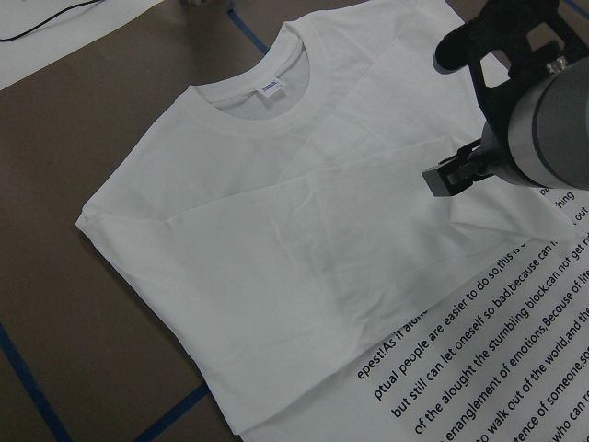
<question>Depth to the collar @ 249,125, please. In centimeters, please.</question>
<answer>About 48.3 centimeters.</answer>
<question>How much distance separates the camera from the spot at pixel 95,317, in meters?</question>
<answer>About 0.396 meters.</answer>
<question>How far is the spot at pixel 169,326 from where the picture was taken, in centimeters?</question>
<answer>About 39.6 centimeters.</answer>
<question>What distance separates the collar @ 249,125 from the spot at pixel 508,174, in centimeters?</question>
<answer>About 28.6 centimeters.</answer>
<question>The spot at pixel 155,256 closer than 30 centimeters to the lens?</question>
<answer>No.</answer>
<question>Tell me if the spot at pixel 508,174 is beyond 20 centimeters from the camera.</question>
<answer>Yes.</answer>
